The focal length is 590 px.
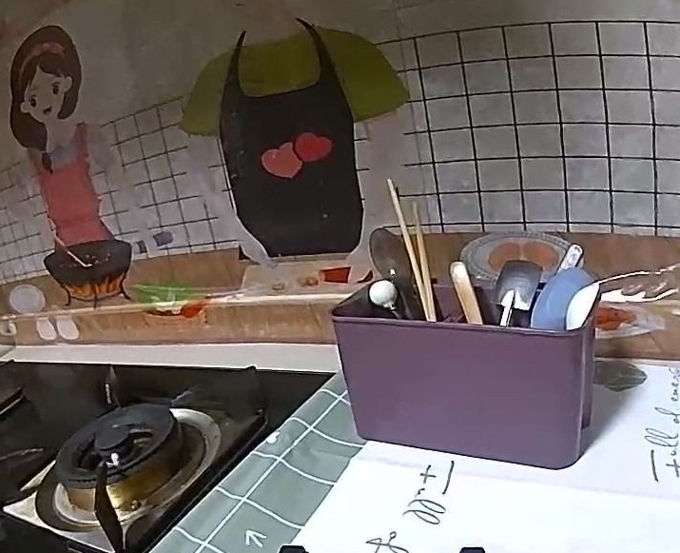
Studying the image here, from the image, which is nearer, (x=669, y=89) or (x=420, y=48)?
(x=669, y=89)

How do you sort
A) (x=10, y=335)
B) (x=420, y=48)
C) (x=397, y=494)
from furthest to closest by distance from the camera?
(x=10, y=335), (x=420, y=48), (x=397, y=494)

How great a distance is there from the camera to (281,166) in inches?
24.58

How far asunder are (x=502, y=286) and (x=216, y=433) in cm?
27.5

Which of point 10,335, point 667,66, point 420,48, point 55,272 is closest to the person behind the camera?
point 667,66

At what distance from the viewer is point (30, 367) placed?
826 mm

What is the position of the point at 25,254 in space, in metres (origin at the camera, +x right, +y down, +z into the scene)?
(-0.532, -0.063, 0.900)

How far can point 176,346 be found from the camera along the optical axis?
2.484 ft

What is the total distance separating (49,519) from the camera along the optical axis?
419 mm

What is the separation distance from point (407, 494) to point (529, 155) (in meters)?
0.31

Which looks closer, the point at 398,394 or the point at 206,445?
the point at 398,394

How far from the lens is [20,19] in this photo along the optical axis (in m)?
0.73

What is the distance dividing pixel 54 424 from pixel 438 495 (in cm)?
46.4

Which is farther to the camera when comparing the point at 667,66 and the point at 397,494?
the point at 667,66

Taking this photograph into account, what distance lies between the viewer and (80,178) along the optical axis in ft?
2.54

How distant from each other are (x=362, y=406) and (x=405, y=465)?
2.37 inches

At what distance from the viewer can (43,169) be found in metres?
0.81

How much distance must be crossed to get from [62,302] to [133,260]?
0.21 m

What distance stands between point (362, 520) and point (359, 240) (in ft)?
1.04

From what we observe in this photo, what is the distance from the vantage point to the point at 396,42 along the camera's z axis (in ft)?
1.71

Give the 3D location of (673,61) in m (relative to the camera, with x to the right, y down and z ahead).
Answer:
(0.269, -0.197, 0.414)

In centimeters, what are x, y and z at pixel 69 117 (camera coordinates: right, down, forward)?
(-37.4, -24.0, 74.6)

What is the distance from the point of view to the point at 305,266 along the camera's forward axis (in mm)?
655
